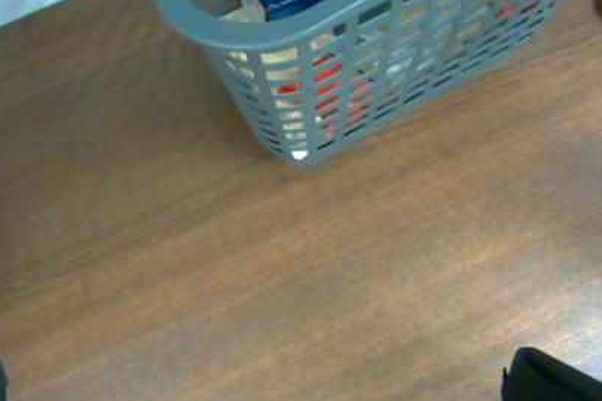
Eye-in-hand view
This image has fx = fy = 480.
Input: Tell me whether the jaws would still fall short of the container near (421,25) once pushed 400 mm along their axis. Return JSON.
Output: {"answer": false}
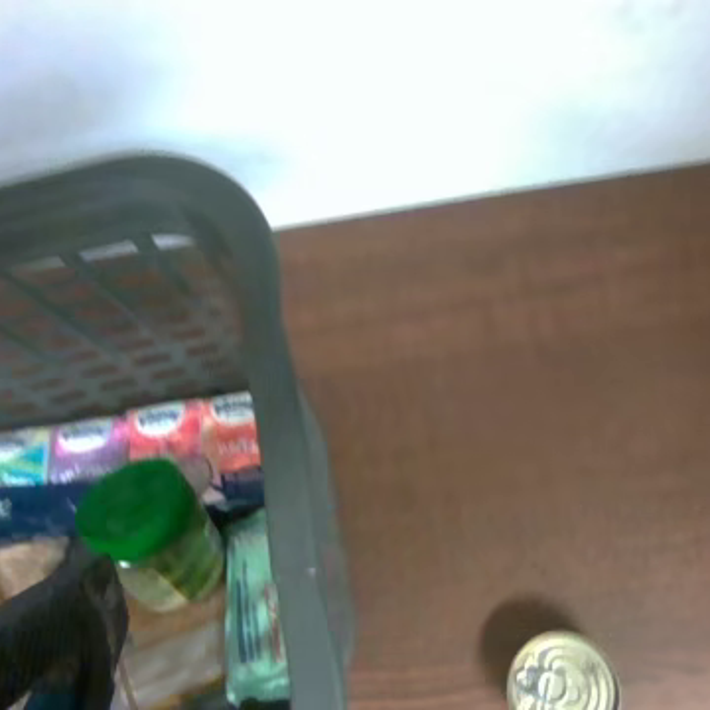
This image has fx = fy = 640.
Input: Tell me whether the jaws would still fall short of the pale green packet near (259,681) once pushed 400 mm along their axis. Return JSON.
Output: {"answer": false}
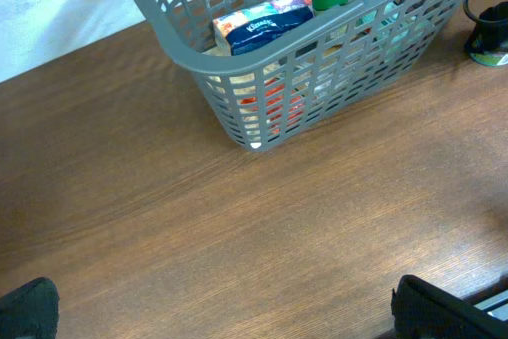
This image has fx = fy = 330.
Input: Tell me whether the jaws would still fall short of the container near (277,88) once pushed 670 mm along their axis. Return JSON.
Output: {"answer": false}
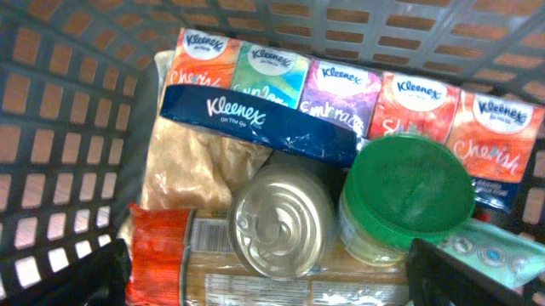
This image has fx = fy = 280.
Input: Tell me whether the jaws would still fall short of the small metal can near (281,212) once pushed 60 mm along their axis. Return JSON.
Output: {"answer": true}
